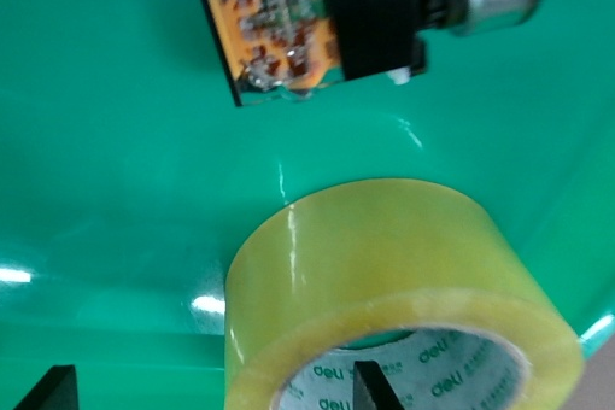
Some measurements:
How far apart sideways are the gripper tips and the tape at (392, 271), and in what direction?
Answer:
2.0 inches right.
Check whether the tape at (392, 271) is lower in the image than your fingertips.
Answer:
No.
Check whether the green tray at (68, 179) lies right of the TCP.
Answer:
no
